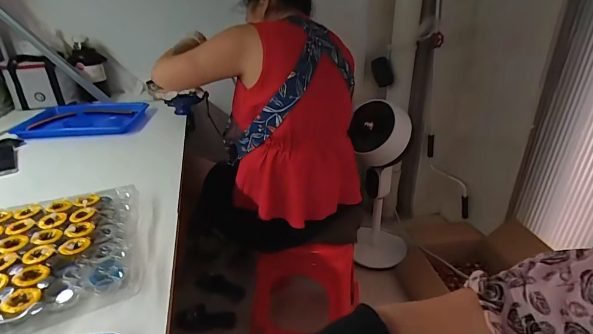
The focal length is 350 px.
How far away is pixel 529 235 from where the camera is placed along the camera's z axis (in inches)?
63.78

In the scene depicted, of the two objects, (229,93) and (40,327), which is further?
(229,93)

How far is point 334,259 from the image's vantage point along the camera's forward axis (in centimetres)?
102.5

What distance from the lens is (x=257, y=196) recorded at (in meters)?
0.955

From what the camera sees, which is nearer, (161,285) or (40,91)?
(161,285)

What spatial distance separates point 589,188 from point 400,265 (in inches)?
36.08

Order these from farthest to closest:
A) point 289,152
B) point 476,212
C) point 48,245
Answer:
point 476,212 > point 289,152 > point 48,245

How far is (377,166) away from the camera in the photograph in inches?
57.31

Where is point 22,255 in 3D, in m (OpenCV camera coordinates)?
(-0.391, 0.126, 0.507)

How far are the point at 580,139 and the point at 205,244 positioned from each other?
163.1 cm

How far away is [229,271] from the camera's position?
1.473 m

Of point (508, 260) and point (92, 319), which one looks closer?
point (92, 319)

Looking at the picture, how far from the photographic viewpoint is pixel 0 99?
1182mm

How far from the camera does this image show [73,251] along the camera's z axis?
0.515 meters

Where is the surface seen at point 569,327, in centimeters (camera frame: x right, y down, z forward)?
(23.3, 13.6, 30.2)

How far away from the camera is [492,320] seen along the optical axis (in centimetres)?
31.5

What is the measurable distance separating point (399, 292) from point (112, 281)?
48.94 inches

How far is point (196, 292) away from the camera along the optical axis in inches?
58.24

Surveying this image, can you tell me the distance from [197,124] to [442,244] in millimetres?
1187

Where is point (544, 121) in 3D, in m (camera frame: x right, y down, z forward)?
(1.064, -0.196, 1.524)

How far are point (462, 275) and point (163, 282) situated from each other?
1399mm

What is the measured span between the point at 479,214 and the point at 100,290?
69.05 inches

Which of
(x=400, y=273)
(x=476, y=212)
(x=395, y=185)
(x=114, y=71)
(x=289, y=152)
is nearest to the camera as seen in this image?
(x=289, y=152)
